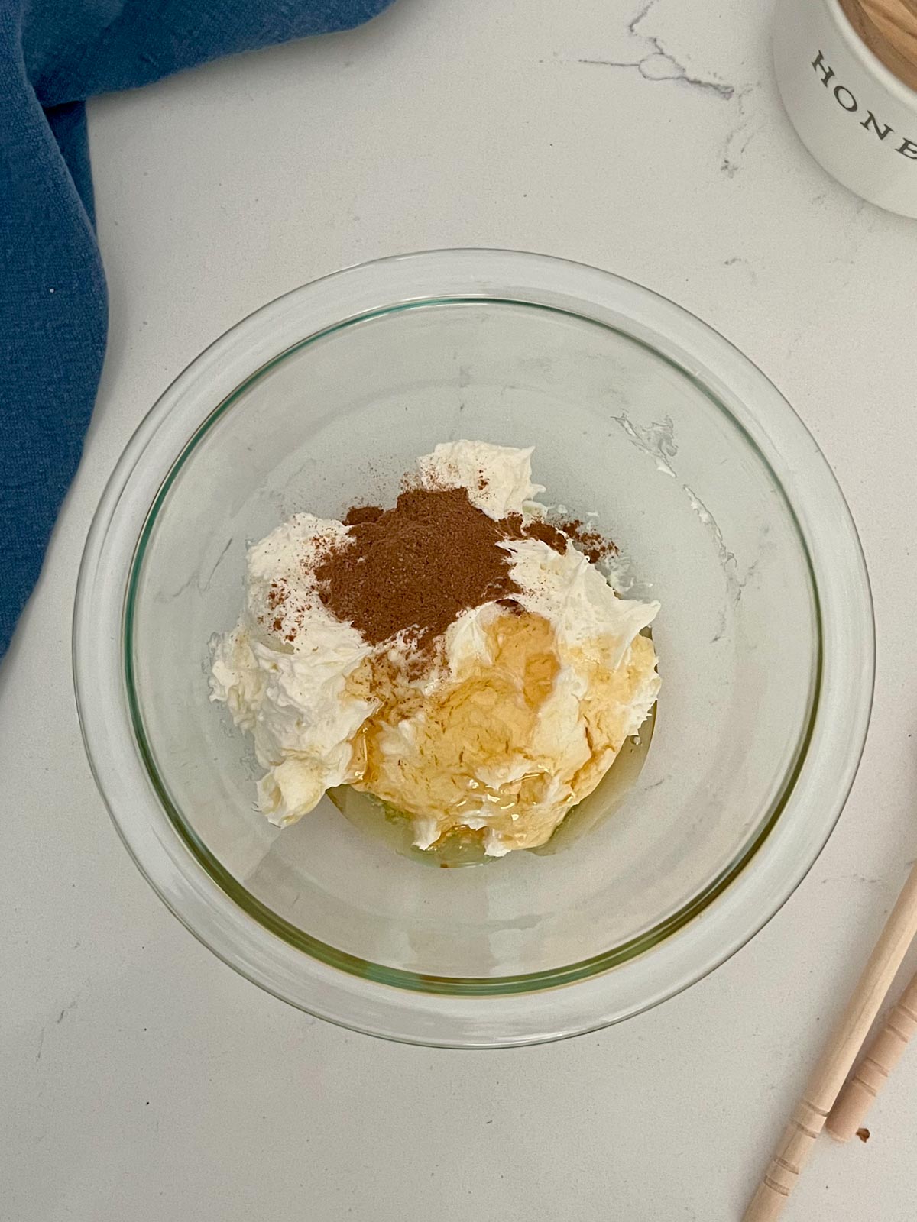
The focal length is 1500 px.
<question>Give me the depth of point (873,1026).
A. 42.4 cm
B. 28.4 cm
C. 19.0 cm</question>
<answer>A</answer>
<question>How far would I have to move to get from point (785,206) to the cinnamon powder seen at (429,564) in a straight line?
A. 28.8 cm
B. 52.8 cm
C. 15.8 cm</question>
<answer>C</answer>
<question>What's the camera depth reading for the whipped cream cheese?
A. 165.9 cm
B. 79.8 cm
C. 38.3 cm</question>
<answer>C</answer>
<question>Give me the depth of the clear glass mixing bowl.
A. 26.0 cm
B. 16.0 cm
C. 69.1 cm
D. 42.4 cm</question>
<answer>D</answer>
